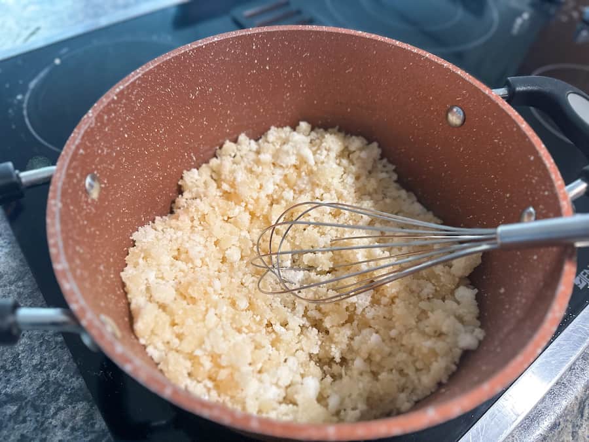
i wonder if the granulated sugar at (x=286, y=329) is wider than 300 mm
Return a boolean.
false
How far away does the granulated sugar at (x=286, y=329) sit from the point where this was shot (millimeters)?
366 mm
